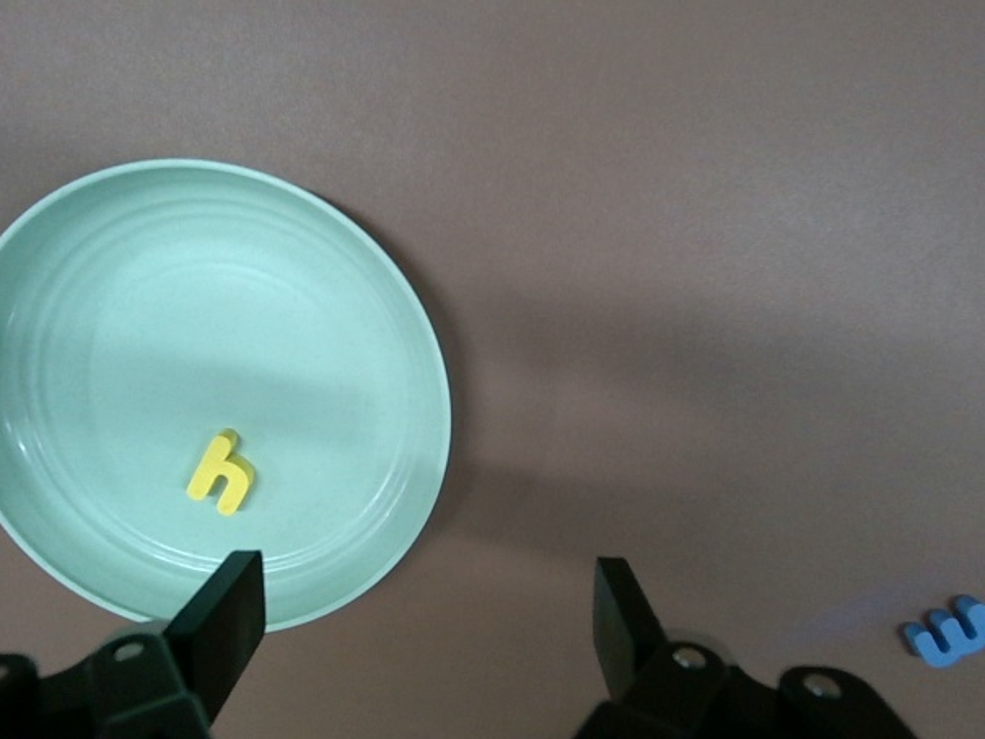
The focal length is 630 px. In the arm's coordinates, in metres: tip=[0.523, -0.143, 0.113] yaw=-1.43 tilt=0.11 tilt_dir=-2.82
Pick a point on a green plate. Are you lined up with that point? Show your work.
Green plate: pixel (168, 303)
Where the gripper would land: (439, 464)
Offset right in the picture ≈ -0.113 m
Offset up in the picture ≈ 0.065 m
Picture right, in the arm's axes = (cos(yaw), sin(yaw)) = (cos(-1.43), sin(-1.43)) = (0.140, -0.990)
Picture up, in the arm's axes = (-sin(yaw), cos(yaw)) = (0.990, 0.140)
Move = offset right * picture right + offset up * picture up = -0.113 * (0.140, -0.990) + 0.065 * (0.990, 0.140) = (0.049, 0.121) m
Target = tip + move = (0.523, -0.143) + (0.049, 0.121) = (0.572, -0.022) m
Length of the move = sqrt(0.049^2 + 0.121^2) = 0.131 m
Lined up (within 0.02 m)? 0.131 >= 0.02, so no
